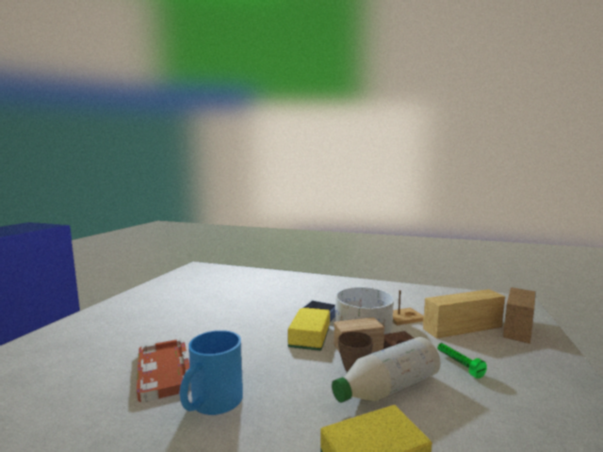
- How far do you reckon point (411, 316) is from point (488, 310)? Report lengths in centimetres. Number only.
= 15
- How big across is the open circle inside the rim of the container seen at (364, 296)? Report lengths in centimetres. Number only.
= 11
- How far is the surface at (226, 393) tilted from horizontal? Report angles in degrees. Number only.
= 90
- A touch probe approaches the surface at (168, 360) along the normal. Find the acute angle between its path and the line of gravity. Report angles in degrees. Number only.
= 0
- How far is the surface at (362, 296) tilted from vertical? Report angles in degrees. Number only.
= 1
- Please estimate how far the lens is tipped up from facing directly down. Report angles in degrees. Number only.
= 80
